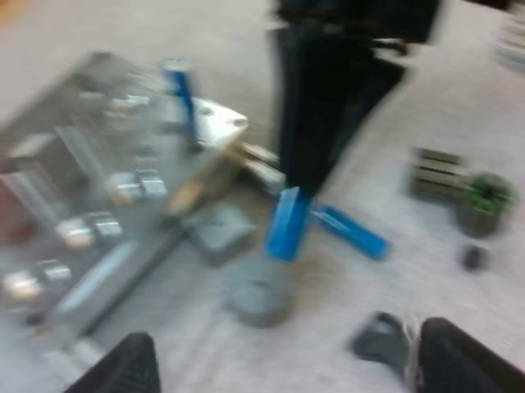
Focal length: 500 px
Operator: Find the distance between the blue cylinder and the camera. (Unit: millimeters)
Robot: 243 millimetres.
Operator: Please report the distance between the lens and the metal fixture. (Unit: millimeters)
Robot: 381 millimetres.
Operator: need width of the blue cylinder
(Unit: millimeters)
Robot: 16 millimetres.
